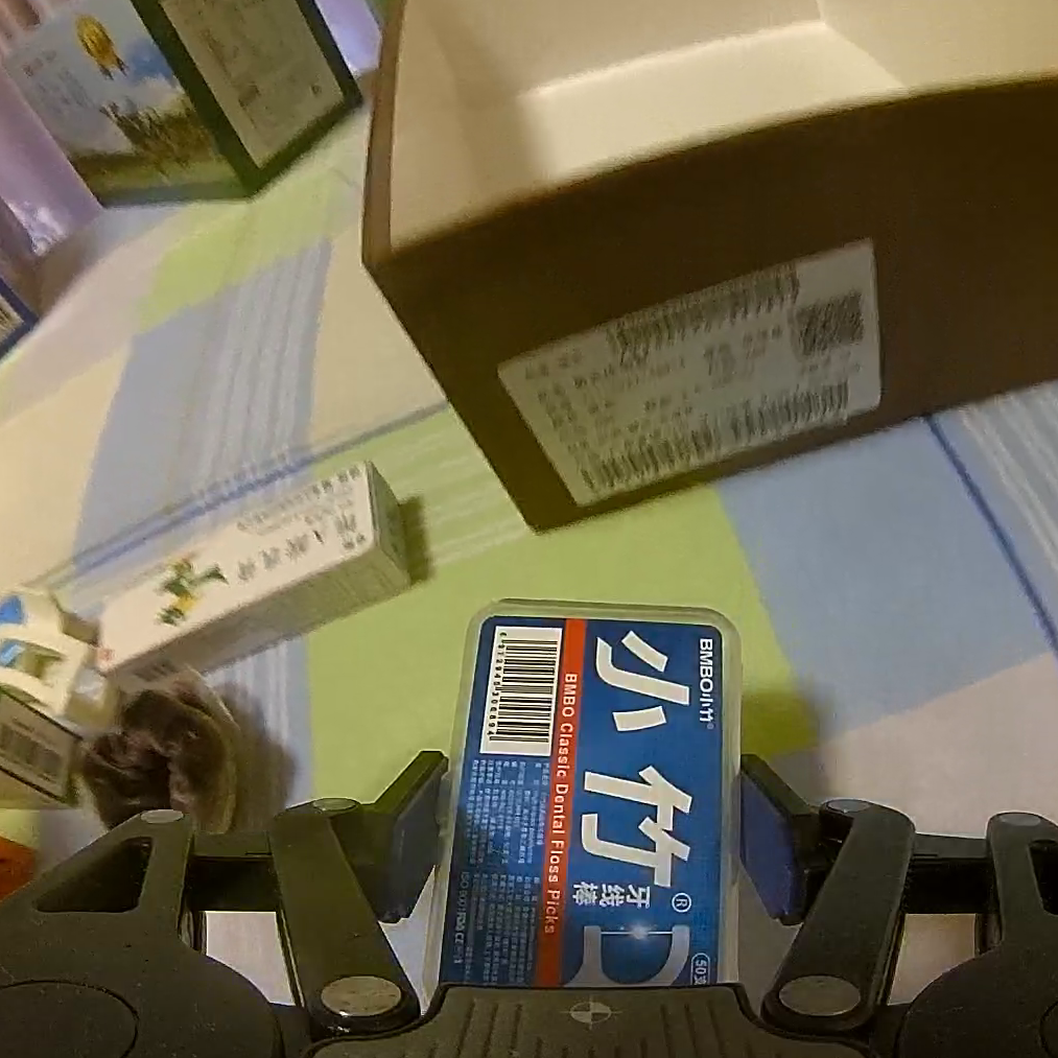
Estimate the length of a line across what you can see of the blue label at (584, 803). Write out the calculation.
Actual span ≈ 4.4 cm
Opposite edges: (457, 798), (722, 809)
Span in pixels = √((722 − 457)² + (809 − 798)²) = 265 px
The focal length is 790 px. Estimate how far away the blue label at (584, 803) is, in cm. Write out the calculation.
Distance = focal length × actual span ÷ span in pixels = 790 × 4.4 ÷ 265 = 13.1 cm
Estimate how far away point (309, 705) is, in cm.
25.0
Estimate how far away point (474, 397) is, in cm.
20.0
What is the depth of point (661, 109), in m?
0.378
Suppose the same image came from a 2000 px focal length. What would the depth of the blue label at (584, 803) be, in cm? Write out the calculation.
Distance = focal length × actual span ÷ span in pixels = 2000 × 4.4 ÷ 265 = 33.2 cm
